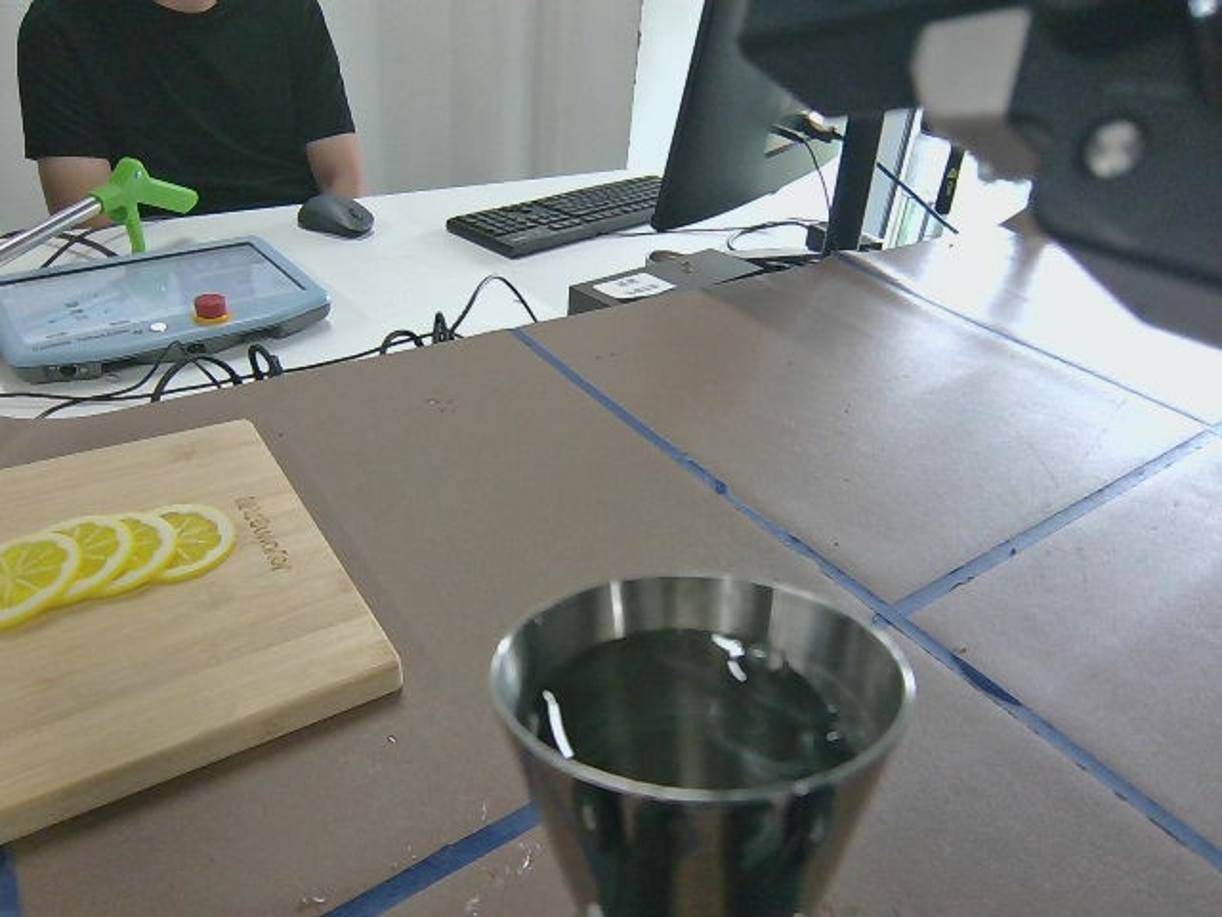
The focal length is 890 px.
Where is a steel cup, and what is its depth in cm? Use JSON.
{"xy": [701, 736], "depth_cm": 14.5}
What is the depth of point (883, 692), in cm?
12.8
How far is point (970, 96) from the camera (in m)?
0.10
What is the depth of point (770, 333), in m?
0.77
